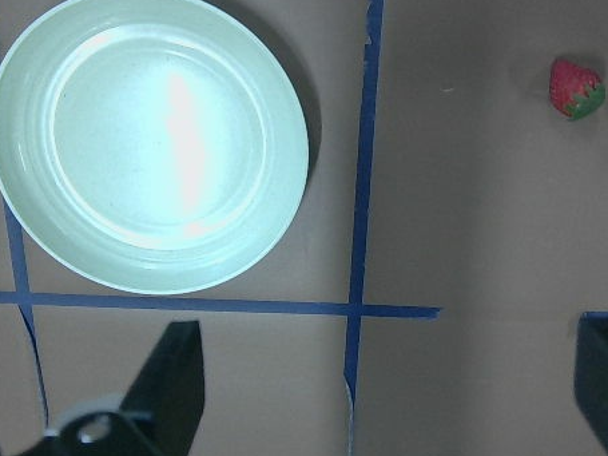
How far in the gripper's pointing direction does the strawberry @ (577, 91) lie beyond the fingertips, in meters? 0.233 meters
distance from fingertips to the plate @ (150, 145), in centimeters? 29.1 centimeters
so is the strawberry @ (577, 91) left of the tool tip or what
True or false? False
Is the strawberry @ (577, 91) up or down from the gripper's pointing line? Up
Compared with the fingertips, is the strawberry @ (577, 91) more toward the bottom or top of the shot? Top
